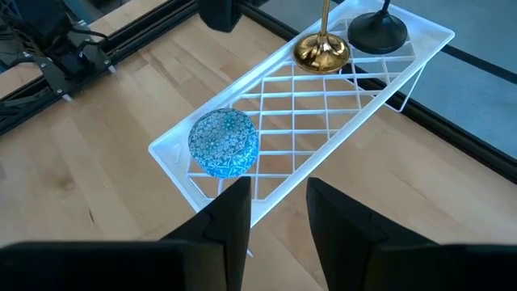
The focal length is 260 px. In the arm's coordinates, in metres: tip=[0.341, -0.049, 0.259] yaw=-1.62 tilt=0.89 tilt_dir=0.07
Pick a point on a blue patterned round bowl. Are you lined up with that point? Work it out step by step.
Blue patterned round bowl: at (224, 143)
Spot straight below the gripper: (296, 262)
Gap right in the picture ≈ -0.053 m
Gap up in the picture ≈ 0.076 m
Picture right, in the arm's axes = (cos(yaw), sin(yaw)) = (cos(-1.62), sin(-1.62)) = (-0.049, -0.999)
Picture up, in the arm's axes = (-sin(yaw), cos(yaw)) = (0.999, -0.049)
Move = gap right × picture right + gap up × picture up = -0.053 × (-0.049, -0.999) + 0.076 × (0.999, -0.049) = (0.079, 0.049) m
Goal = tip + move = (0.341, -0.049) + (0.079, 0.049) = (0.420, 0.000) m
Length of the move = √(0.079² + 0.049²) = 0.093 m
Lined up (within 0.02 m)? 0.093 ≥ 0.02, so no
